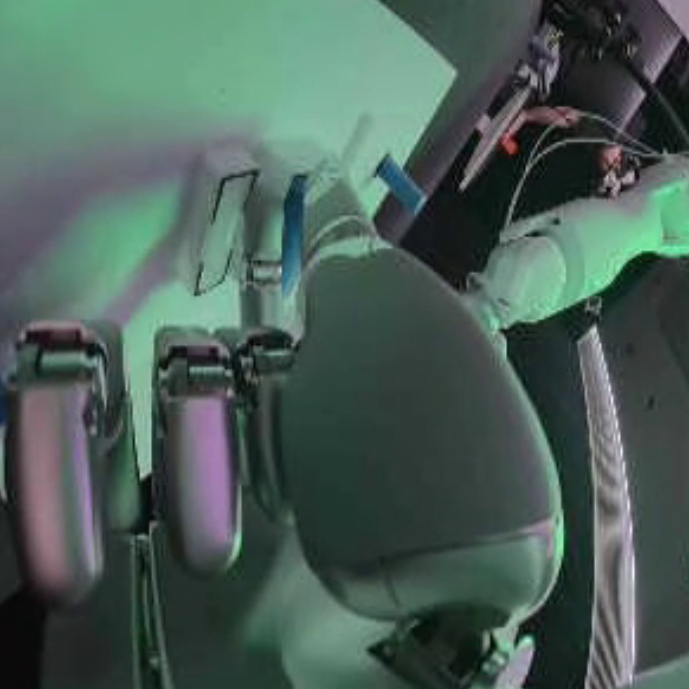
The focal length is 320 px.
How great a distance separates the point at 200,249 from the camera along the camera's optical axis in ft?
0.38

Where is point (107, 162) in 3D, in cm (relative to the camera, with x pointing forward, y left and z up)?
(6.8, 6.7, 4.0)

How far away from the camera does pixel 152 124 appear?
73mm

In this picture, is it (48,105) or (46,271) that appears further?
(46,271)

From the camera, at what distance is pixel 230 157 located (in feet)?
0.34

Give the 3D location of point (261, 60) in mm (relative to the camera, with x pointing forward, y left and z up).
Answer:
(88, 27, 77)

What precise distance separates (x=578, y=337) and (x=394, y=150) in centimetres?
275.7

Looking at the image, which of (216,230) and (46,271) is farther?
(216,230)

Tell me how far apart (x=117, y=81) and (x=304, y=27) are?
2.73 inches

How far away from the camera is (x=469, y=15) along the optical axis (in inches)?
7.75

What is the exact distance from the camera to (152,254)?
11.0 cm

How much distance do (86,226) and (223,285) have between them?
0.10 meters

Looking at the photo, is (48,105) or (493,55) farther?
(493,55)

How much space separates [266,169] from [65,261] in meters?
0.08

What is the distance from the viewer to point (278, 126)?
12.1 centimetres

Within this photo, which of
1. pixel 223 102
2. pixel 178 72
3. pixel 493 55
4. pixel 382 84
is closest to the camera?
pixel 178 72

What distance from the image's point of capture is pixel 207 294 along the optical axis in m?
0.17

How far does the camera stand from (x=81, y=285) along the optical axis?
0.09 m

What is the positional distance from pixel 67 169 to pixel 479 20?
326mm

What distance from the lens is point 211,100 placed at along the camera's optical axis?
0.08 meters

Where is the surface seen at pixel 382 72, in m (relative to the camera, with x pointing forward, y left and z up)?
(0.155, -0.024, 0.123)

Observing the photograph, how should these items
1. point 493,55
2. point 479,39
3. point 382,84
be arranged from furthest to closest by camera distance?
1. point 493,55
2. point 479,39
3. point 382,84
